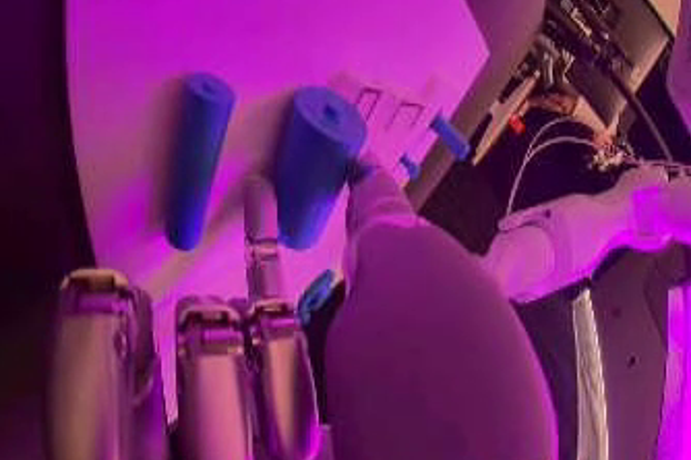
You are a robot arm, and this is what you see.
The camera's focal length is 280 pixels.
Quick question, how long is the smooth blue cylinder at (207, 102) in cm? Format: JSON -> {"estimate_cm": 5.0}
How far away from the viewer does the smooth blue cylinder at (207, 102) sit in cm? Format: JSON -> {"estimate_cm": 6.7}
